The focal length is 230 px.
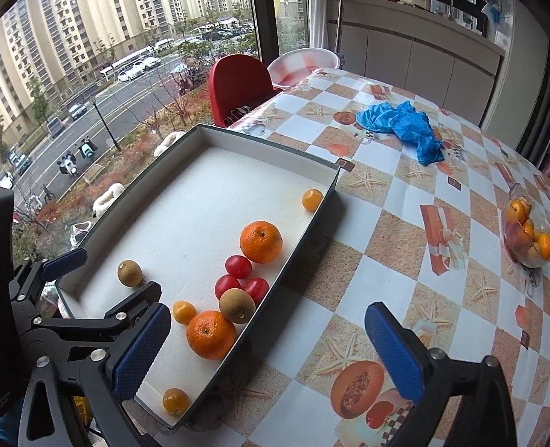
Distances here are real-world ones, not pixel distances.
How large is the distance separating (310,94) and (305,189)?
0.276 meters

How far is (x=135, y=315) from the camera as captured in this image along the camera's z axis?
0.375 ft

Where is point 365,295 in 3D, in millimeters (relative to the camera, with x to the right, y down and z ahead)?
(83, 63, 190)

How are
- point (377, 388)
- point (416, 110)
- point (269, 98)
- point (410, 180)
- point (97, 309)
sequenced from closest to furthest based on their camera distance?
1. point (377, 388)
2. point (97, 309)
3. point (410, 180)
4. point (416, 110)
5. point (269, 98)

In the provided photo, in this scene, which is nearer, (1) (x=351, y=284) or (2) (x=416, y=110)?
(1) (x=351, y=284)

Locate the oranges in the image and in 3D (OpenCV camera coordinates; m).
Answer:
[260, 242], at (-0.012, 0.016, 0.192)

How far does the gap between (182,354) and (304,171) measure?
0.764 feet

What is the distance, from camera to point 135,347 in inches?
2.70

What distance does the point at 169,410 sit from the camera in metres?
0.126

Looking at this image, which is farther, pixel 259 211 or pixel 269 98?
pixel 269 98

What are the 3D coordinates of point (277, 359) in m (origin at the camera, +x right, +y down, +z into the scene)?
(0.003, 0.109, 0.164)

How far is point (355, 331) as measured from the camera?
17.3 centimetres

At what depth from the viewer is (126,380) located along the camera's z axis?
0.056 m

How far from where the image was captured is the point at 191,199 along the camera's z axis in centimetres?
26.2

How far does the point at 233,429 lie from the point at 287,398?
5.3 centimetres

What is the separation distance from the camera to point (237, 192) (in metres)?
0.265

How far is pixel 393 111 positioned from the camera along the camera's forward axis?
13.32 inches

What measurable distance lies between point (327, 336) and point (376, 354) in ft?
0.153
